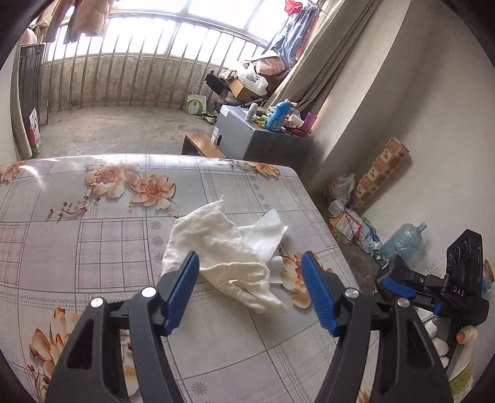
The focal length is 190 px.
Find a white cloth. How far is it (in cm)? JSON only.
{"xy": [217, 237], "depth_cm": 23.3}
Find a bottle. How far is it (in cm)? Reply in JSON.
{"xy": [274, 125], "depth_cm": 91.2}
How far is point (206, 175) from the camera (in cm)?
33.0
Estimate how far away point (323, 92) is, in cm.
113.2
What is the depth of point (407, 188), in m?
1.165
